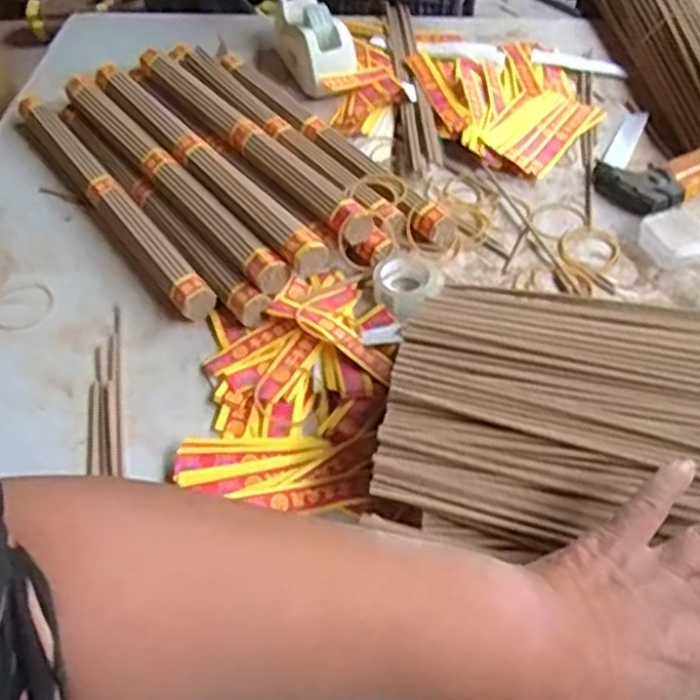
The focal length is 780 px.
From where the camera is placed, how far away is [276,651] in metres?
0.248

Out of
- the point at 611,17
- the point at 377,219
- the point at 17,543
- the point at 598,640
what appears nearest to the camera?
the point at 17,543

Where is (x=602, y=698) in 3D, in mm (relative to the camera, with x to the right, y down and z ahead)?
(96, 132, 297)

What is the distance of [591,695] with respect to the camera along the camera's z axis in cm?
29.5

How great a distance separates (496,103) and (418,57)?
0.359 feet

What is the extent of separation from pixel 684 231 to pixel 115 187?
44.1 cm

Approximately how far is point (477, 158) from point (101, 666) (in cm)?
52.3

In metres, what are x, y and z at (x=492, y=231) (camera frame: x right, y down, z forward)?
(0.112, -0.094, 0.601)

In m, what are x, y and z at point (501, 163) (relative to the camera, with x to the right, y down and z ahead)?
(0.128, -0.158, 0.644)

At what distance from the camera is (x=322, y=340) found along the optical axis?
20.48 inches

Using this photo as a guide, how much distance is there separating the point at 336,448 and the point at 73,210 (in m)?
0.321

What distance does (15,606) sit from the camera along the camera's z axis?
0.210m

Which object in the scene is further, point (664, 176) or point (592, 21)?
point (592, 21)

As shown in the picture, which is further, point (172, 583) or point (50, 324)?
point (50, 324)

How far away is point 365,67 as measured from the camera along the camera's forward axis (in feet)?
2.429

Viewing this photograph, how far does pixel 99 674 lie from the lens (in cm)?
22.5

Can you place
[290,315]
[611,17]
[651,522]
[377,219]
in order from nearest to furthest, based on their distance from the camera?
[651,522], [290,315], [377,219], [611,17]

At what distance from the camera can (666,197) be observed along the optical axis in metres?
0.593

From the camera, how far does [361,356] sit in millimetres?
513

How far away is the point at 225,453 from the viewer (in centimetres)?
47.1

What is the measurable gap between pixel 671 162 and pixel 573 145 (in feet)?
0.291

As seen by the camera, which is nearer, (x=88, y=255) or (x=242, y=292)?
(x=242, y=292)

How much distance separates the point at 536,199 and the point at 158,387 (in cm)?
33.2
